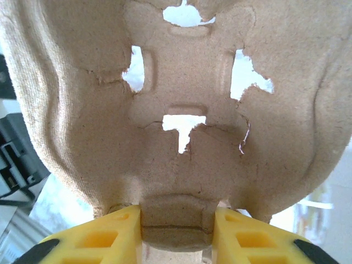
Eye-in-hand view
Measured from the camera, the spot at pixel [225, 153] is 9.1 cm away.
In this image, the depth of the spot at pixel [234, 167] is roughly 8.9 cm.
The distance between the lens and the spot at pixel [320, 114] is 6.8 cm.
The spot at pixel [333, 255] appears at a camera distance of 37.8 cm.
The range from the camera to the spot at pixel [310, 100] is 6.8 cm.
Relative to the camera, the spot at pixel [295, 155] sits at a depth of 7.6 cm.
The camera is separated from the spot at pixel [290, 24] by 6.4 cm.
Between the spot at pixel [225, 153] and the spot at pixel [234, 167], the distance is 0.7 cm.
